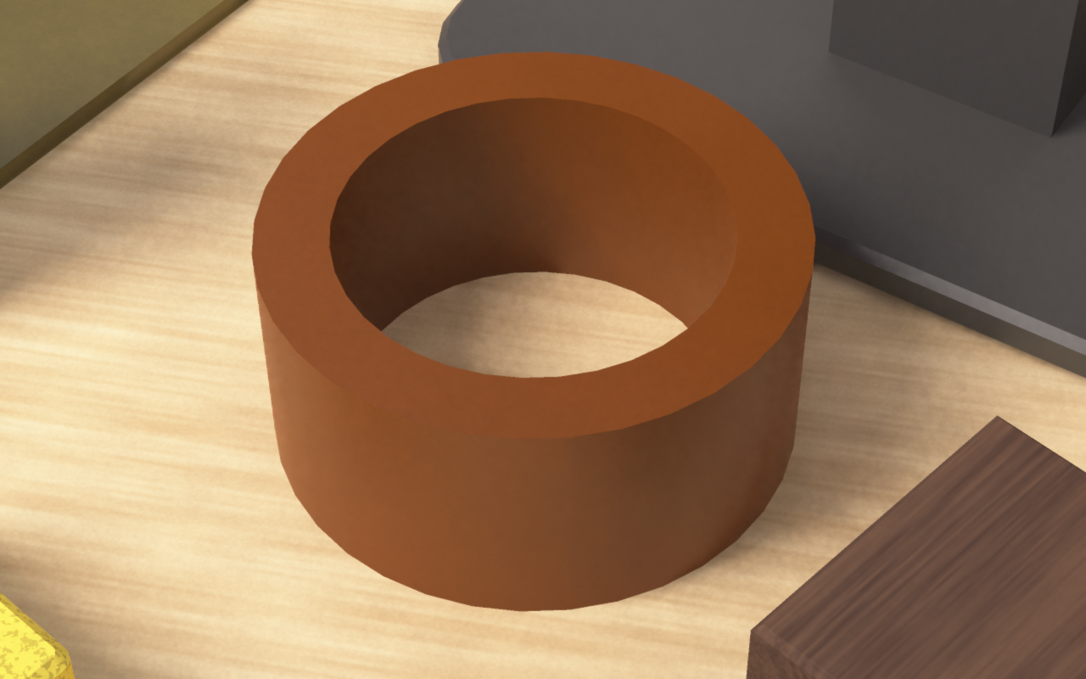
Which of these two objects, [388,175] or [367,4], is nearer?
[388,175]

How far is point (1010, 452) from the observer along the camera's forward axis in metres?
0.374

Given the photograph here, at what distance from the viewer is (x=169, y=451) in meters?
0.458

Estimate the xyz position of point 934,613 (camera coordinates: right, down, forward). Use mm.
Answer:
(59, 42, 352)

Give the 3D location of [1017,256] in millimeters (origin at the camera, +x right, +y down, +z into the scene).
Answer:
(98, -17, 480)

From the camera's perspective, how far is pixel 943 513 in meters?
0.366

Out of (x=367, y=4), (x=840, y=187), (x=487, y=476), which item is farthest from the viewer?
(x=367, y=4)

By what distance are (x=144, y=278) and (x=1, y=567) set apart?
80 millimetres

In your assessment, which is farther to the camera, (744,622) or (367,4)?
(367,4)

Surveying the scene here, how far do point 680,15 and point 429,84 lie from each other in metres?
0.096

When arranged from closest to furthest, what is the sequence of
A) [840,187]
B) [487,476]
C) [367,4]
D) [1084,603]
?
1. [1084,603]
2. [487,476]
3. [840,187]
4. [367,4]

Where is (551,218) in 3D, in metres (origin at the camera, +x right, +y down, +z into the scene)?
(0.002, -0.025, 0.481)

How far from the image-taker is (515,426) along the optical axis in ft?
1.303

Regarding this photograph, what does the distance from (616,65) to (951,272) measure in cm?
8.1

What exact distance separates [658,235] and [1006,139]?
8.7cm

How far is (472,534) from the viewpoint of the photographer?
0.415 meters

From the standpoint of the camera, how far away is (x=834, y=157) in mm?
502

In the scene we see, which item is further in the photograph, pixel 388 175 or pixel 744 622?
pixel 388 175

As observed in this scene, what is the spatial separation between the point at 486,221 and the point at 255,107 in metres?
0.080

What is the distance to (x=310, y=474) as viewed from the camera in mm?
434

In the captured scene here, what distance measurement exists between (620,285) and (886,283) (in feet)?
0.182

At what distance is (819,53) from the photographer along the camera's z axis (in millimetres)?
527

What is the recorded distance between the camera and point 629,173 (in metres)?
0.466
